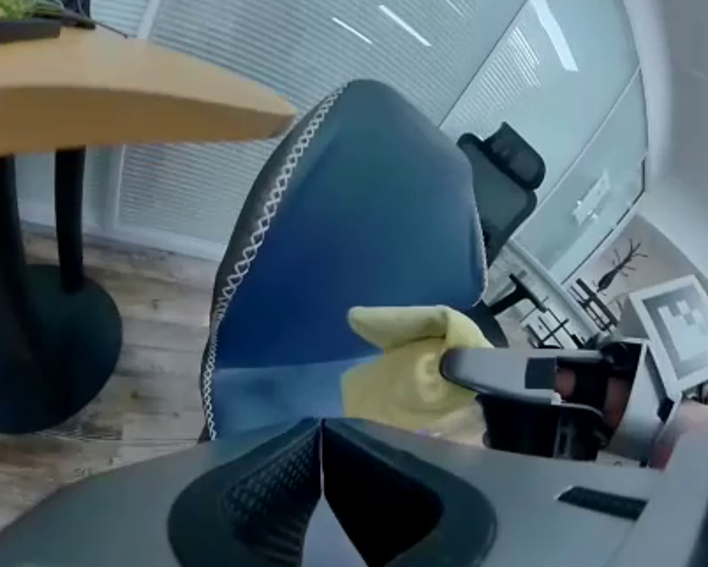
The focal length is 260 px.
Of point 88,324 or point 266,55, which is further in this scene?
point 266,55

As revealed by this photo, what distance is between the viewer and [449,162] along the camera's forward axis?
0.34 metres

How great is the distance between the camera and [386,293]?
371 mm

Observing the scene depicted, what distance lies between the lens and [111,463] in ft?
1.22

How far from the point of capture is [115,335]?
1.857ft

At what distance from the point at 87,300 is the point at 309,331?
77.1 centimetres

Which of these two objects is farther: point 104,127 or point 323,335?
point 323,335

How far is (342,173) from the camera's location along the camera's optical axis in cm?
23.2

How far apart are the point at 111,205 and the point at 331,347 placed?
96.8 cm

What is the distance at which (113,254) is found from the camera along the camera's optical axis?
29.31 inches

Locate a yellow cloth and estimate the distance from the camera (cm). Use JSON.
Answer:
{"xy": [414, 372], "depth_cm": 18.7}

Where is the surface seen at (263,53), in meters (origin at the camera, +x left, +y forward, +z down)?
(0.237, 0.599, -0.668)

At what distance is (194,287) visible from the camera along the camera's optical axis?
875 mm

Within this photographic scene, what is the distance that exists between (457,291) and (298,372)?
11.66 inches

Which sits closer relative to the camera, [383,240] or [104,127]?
[104,127]

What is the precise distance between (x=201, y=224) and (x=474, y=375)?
3.472ft

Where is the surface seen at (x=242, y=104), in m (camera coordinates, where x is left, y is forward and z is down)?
(0.063, 0.132, -0.107)

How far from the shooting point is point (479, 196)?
1102 millimetres
